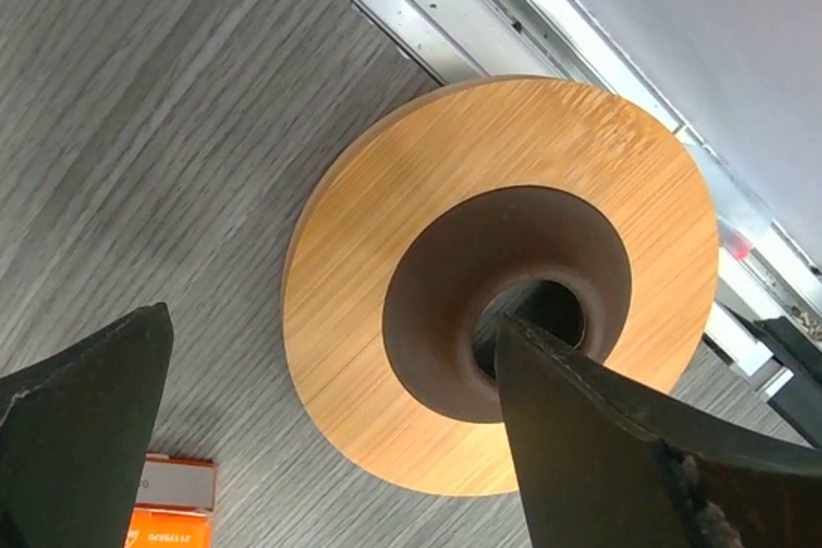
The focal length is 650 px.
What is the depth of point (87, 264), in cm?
16.6
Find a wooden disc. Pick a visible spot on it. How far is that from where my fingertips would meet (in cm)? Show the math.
Where the fingertips would meet: at (328, 327), depth ≈ 14.9 cm
Wooden disc: at (363, 297), depth ≈ 16.5 cm
Forward = object depth - fingertip depth = 16.5 - 14.9 = 1.6 cm
Right of the fingertips ≈ 0.8 cm
Down from the fingertips ≈ -0.6 cm
Straight-line distance = √(forward² + right² + down²) = √(1.6² + 0.8² + (-0.6)²) = 1.9 cm
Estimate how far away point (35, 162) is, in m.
0.155
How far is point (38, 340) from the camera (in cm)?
17.1
